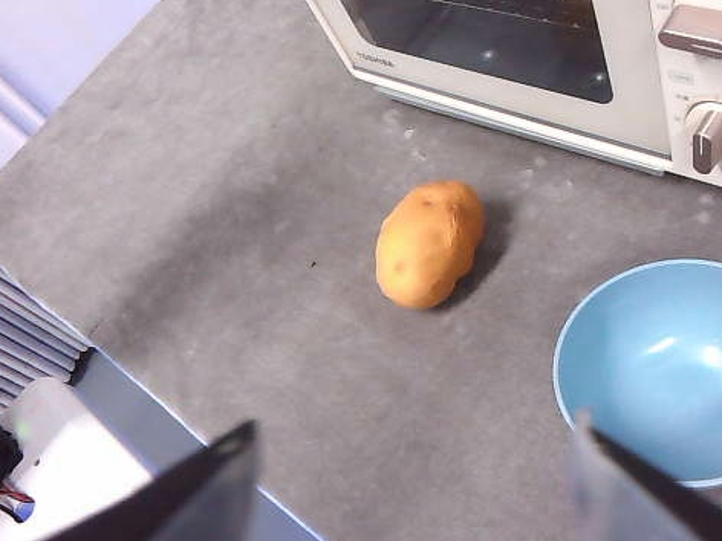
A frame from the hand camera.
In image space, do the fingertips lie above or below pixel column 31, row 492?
above
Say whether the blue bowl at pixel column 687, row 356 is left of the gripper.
no
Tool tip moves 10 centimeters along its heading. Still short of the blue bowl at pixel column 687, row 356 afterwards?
yes
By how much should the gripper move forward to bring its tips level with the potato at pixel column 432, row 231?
0.315 meters
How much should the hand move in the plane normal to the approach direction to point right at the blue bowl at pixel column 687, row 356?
right: 0.153 meters and down: 0.096 meters
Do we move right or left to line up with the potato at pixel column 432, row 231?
right
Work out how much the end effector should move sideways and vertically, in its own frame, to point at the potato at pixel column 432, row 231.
right: 0.011 meters and down: 0.044 meters
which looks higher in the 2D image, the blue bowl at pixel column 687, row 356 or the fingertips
the blue bowl at pixel column 687, row 356
